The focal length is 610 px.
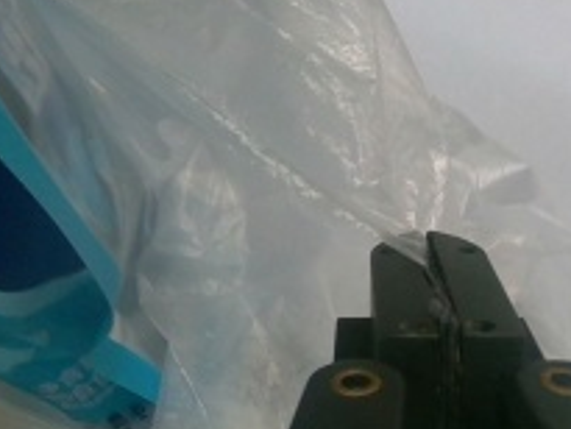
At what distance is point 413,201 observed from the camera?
200mm

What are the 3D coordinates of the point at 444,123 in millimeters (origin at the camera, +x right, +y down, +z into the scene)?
(62, -35, 230)

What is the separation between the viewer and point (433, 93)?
0.809 ft

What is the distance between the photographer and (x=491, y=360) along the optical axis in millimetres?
74

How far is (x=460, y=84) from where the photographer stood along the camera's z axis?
0.250 meters

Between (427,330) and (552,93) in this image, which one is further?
(552,93)

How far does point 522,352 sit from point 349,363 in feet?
0.074

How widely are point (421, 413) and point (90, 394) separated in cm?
8.0

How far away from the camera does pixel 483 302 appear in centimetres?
8.3

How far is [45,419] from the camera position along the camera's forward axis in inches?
5.21

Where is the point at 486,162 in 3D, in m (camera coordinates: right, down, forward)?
(0.074, -0.019, 0.217)

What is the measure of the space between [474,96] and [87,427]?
0.617 ft

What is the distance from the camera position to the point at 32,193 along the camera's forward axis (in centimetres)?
10.4

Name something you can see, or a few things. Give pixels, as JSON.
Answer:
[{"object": "film", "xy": [243, 96]}]

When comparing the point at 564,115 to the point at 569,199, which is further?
the point at 564,115

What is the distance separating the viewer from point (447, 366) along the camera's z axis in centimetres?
7.8

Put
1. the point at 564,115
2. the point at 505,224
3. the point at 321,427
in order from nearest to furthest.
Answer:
the point at 321,427
the point at 505,224
the point at 564,115
